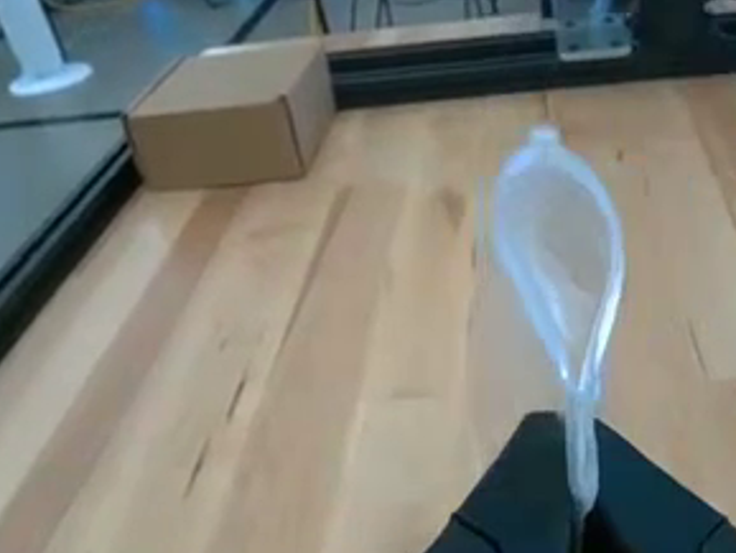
Input: For this photo, is point (350, 411) or the cardboard box located at (233, 113) closer to the camera?
Output: Point (350, 411) is closer.
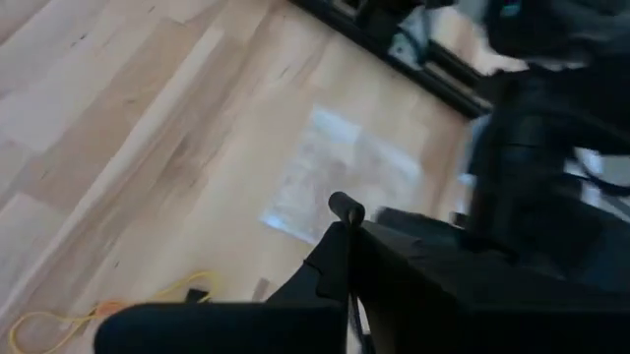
Input: For this photo, is point (314, 98) or point (533, 166) closer to the camera?
Output: Point (533, 166) is closer.
